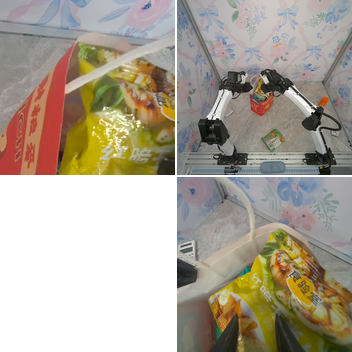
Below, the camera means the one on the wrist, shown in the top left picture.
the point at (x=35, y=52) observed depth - 47 centimeters
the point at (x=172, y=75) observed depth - 17 centimeters
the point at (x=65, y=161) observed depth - 13 centimeters
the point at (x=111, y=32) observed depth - 69 centimeters
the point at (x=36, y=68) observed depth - 46 centimeters
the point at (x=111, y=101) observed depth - 14 centimeters
